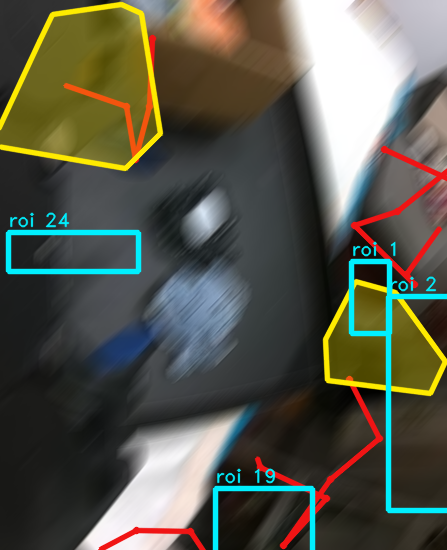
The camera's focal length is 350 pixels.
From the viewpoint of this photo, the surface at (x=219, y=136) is 29 cm away.
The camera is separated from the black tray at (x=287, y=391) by 26 cm.
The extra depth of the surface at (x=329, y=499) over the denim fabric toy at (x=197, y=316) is 25 cm.
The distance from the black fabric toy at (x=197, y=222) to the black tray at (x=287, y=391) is 15 cm.
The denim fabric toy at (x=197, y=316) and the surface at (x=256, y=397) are 8 cm apart.
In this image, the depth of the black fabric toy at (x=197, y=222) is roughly 24 cm.
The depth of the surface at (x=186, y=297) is 23 cm.
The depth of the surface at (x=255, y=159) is 30 cm.
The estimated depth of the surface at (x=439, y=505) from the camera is 39 cm.
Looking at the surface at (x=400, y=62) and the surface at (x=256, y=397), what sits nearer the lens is the surface at (x=256, y=397).
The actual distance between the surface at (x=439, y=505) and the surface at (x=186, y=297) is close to 55 cm.
